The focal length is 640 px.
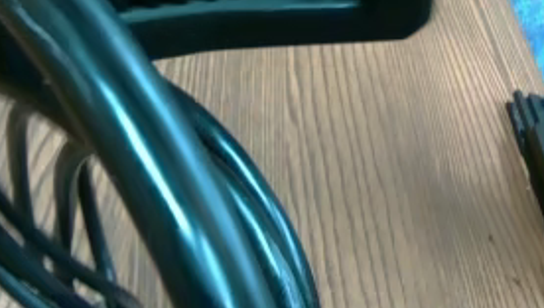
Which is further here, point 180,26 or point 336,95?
point 336,95

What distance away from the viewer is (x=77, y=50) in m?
0.063

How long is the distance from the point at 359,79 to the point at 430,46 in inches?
4.26

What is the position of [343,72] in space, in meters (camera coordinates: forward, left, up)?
(0.526, -0.060, 0.068)

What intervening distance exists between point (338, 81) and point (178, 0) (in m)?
0.415

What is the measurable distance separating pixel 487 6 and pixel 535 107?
0.613 feet

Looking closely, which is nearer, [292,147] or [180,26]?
[180,26]

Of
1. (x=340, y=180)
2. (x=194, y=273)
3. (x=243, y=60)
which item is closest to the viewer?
(x=194, y=273)

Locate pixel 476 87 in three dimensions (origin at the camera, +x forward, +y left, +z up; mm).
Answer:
(567, -185, 60)

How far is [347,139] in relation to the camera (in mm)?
474

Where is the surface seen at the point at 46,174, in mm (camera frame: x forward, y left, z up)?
(383, 130, -12)

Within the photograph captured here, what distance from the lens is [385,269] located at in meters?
0.402

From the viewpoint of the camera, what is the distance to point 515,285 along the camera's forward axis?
0.421 meters

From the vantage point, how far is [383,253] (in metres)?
0.410

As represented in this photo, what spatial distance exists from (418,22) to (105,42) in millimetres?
77

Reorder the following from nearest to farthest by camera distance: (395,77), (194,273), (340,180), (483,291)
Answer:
(194,273)
(483,291)
(340,180)
(395,77)

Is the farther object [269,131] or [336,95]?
[336,95]

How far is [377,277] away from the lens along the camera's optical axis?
0.397 m

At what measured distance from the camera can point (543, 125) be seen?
512 millimetres

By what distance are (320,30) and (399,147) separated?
37.5cm

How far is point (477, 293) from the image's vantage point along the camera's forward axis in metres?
0.409

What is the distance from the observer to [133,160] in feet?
0.195
